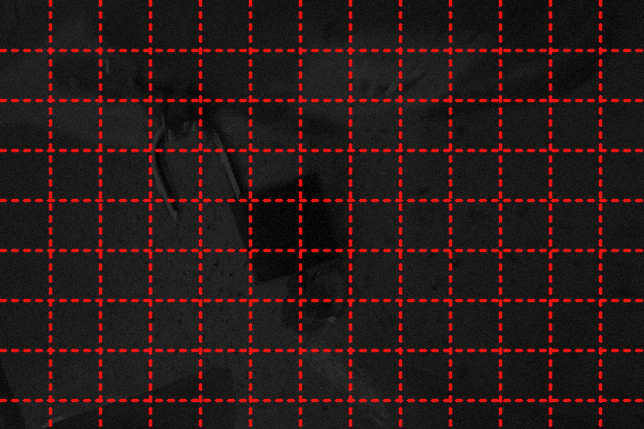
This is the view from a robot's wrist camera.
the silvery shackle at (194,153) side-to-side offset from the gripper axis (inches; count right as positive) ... -1.9
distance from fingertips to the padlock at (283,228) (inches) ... 1.6
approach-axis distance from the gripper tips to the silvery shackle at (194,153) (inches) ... 3.9
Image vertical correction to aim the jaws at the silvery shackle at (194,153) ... up
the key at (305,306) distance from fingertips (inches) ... 1.3
